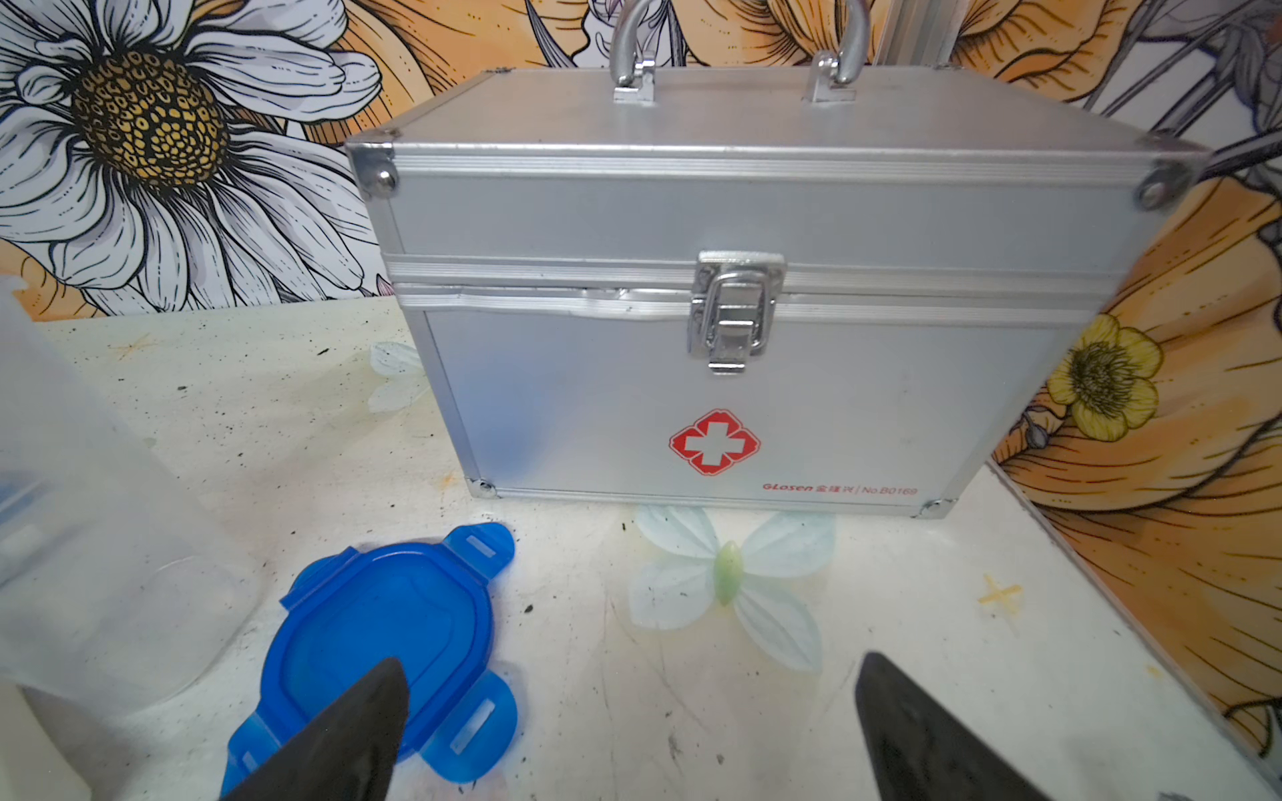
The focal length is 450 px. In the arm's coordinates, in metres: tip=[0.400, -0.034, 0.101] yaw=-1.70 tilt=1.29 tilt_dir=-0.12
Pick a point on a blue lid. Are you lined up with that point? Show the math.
Blue lid: at (398, 602)
Going straight down, the gripper lands at: (638, 785)
Gap right in the picture ≈ -0.108 m
Gap up in the picture ≈ 0.060 m
Picture right, in the arm's axes = (cos(yaw), sin(yaw)) = (cos(-1.70), sin(-1.70)) = (-0.129, -0.992)
Picture up, in the arm's axes = (-sin(yaw), cos(yaw)) = (0.992, -0.129)
Move = gap right · picture right + gap up · picture up = -0.108 · (-0.129, -0.992) + 0.060 · (0.992, -0.129) = (0.073, 0.099) m
New position = tip + move = (0.400, -0.034) + (0.073, 0.099) = (0.473, 0.065) m
Length of the move = √(0.073² + 0.099²) = 0.123 m
Lined up (within 0.02 m)? 0.123 ≥ 0.02, so no
